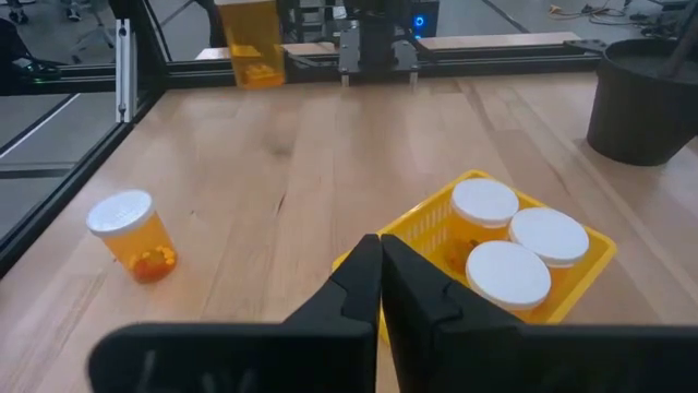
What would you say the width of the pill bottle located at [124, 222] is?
4.3 cm
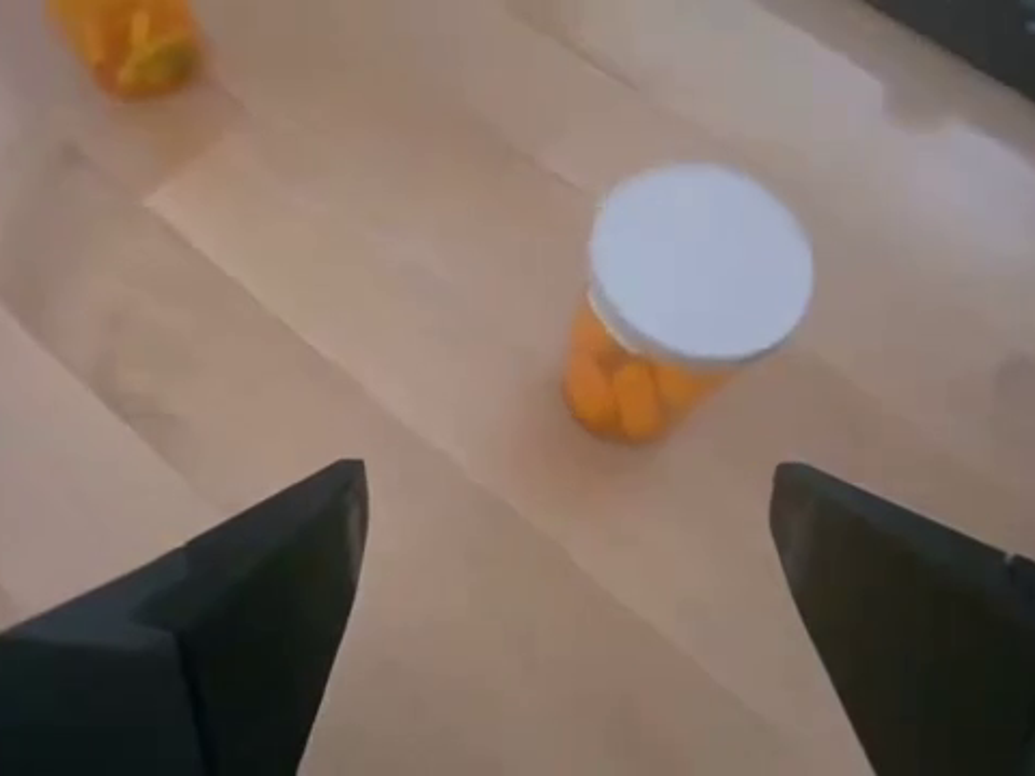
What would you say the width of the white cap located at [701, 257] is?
4.6 cm
